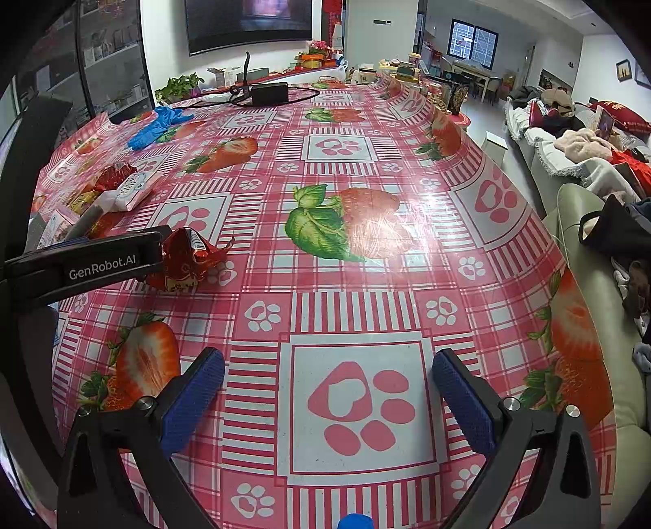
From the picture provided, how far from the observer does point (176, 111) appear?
352 mm

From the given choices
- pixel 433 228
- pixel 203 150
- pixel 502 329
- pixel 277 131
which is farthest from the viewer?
pixel 277 131

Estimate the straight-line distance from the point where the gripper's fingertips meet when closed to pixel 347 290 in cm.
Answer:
3.2

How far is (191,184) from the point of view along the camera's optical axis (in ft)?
0.66

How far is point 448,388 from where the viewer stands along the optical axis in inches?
3.49

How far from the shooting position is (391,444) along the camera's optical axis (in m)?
0.09

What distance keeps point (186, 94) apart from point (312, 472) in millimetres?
2300

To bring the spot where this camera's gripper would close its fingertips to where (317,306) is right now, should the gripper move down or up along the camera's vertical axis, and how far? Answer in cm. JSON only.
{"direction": "up", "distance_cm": 2.1}

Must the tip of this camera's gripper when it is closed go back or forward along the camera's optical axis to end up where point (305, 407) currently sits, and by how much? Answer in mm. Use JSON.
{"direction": "back", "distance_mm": 29}

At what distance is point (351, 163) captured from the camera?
8.62 inches

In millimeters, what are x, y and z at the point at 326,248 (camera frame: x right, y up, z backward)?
(-1, 18, -154)

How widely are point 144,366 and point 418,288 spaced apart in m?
0.16

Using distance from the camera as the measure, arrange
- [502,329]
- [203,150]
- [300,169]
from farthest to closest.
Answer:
[203,150]
[300,169]
[502,329]

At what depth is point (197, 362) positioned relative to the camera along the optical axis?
0.09 meters

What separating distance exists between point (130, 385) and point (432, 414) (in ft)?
0.51

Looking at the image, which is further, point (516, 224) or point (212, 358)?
point (516, 224)

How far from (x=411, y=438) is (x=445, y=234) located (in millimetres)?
130

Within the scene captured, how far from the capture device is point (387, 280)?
14.0 cm

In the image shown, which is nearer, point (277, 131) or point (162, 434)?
point (162, 434)

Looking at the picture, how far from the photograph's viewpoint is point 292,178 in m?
0.20

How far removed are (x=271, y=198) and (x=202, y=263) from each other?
89mm

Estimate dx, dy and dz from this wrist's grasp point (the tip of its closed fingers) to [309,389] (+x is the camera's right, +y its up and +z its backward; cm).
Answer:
(-0.9, -1.4, 2.4)

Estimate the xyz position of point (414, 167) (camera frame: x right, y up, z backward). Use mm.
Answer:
(81, 104, -212)

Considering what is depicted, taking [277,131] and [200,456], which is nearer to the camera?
[200,456]

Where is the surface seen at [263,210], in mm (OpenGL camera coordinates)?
(-47, 49, -174)

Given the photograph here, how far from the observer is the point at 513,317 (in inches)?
4.49

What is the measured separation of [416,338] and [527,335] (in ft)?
0.22
